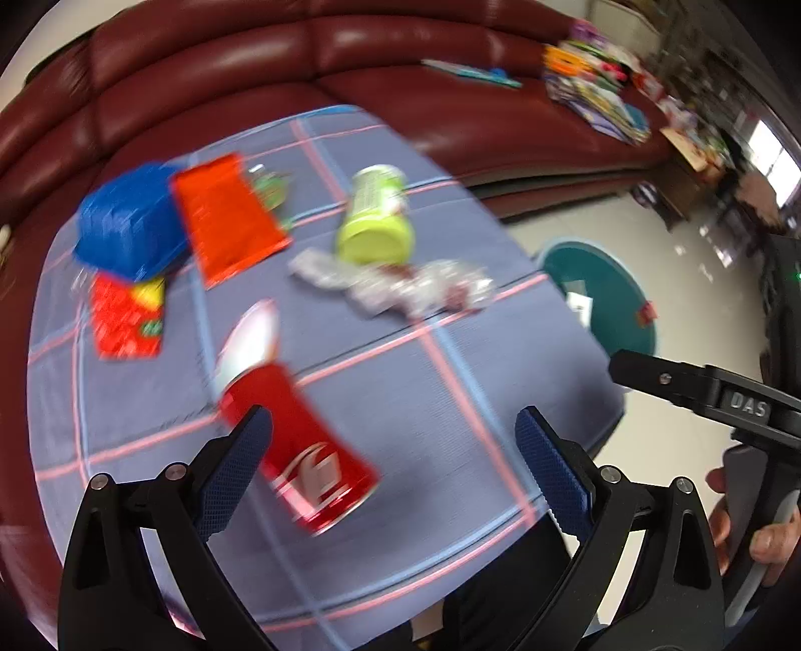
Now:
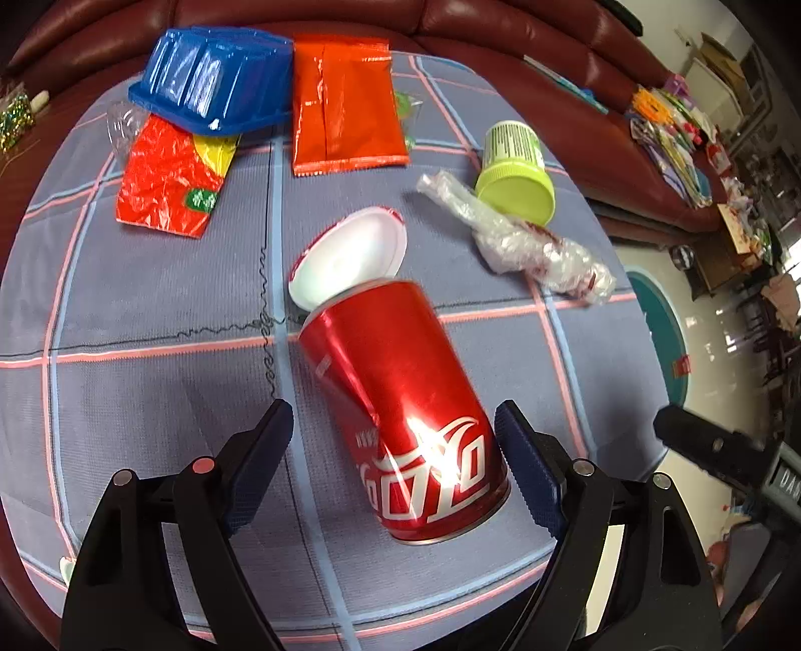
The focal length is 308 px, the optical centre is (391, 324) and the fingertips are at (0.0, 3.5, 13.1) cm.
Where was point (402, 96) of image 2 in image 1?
[277, 180]
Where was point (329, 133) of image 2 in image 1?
[221, 247]
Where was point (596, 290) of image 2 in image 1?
[473, 298]
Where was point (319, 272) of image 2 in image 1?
[236, 362]
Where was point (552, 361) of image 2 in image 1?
[441, 374]
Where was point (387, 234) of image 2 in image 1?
[270, 321]
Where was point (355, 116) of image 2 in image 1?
[233, 227]
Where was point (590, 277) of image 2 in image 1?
[461, 289]
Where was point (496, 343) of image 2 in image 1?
[380, 376]
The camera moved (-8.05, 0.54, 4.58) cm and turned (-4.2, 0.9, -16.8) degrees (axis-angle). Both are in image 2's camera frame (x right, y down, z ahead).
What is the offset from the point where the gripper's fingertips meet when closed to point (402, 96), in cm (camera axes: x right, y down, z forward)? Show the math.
In image 1: (277, 180)
Lens distortion: too large to triangulate
Depth ≈ 21.3 cm
Right of the camera ≈ 1.0 cm
Down from the camera ≈ -19.7 cm
Offset = (right, down, depth) - fingertips = (1.0, -19.7, 21.3) - (0.0, 3.5, 13.1) = (1.0, -23.2, 8.2) cm
Would the fingertips close on that exact spot? no
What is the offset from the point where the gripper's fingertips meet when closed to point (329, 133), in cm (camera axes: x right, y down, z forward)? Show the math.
In image 1: (221, 247)
Lens distortion: too large to triangulate
Depth ≈ 17.4 cm
Right of the camera ≈ -4.1 cm
Down from the camera ≈ -12.7 cm
Offset = (right, down, depth) - fingertips = (-4.1, -12.7, 17.4) - (0.0, 3.5, 13.1) = (-4.1, -16.2, 4.3) cm
Would the fingertips close on that exact spot? no
